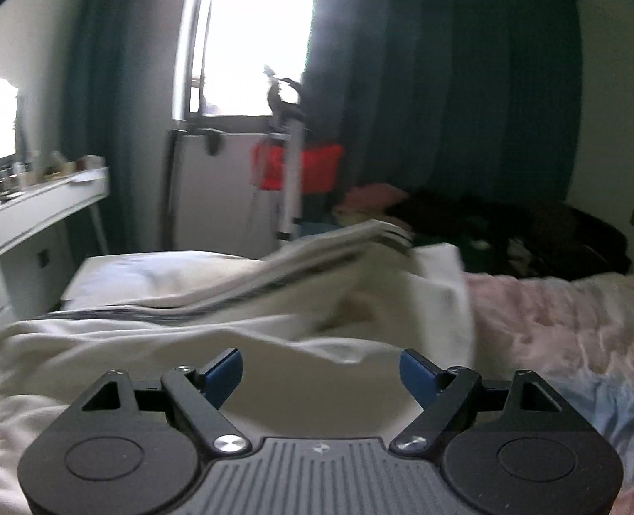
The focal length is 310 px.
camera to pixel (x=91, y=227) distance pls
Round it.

Close to 60 inches.

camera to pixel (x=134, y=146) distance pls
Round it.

Close to 60 inches.

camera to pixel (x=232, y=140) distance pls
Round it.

Close to 60 inches.

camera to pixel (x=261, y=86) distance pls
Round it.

Close to 58 inches.

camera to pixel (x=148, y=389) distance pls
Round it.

Close to 3 inches.

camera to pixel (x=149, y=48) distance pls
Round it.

Close to 50 inches.

